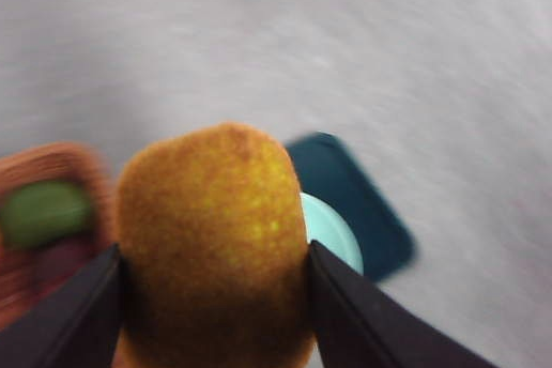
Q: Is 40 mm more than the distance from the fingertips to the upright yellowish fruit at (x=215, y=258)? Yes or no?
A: Yes
